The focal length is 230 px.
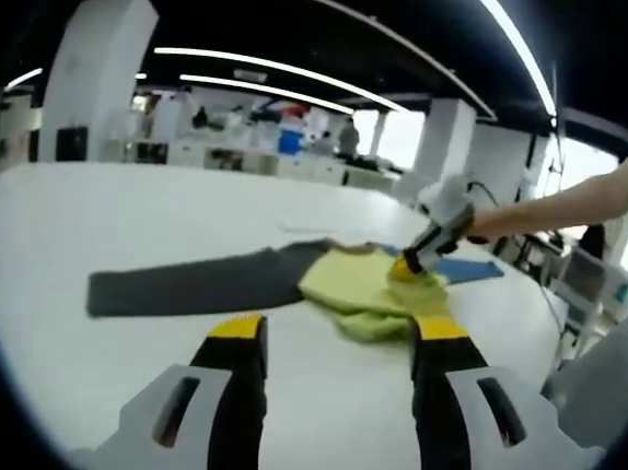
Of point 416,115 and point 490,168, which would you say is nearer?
point 490,168

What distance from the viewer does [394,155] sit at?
5.102 meters

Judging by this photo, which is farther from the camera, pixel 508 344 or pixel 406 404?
pixel 508 344

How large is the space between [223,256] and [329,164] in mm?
2353

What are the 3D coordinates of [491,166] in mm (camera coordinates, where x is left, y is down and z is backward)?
(-3597, -1354, -3562)

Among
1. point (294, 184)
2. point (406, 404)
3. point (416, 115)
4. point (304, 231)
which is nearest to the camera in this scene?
point (406, 404)

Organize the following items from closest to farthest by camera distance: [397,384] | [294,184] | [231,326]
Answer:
[231,326] → [397,384] → [294,184]

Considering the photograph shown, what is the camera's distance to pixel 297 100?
5377 millimetres

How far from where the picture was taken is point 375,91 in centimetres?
463.5

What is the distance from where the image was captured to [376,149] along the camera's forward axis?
5579mm

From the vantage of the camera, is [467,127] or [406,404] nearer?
[406,404]

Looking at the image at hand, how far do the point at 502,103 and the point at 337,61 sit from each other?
131.35 inches

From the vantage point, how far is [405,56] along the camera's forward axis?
8.838 feet

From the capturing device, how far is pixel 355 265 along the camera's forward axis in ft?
1.439

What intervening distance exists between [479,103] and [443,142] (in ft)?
3.767

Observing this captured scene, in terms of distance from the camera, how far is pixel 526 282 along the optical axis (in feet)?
1.644

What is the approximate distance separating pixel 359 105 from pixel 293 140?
4.182 meters

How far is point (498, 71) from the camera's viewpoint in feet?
6.302

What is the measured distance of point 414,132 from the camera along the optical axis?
4.628 metres

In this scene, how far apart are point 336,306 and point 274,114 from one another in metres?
6.137

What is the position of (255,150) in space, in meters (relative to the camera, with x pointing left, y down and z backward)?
(0.629, -0.877, -2.278)

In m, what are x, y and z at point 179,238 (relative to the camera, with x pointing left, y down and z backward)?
(0.254, 0.011, -0.388)

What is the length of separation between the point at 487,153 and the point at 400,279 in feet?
16.585
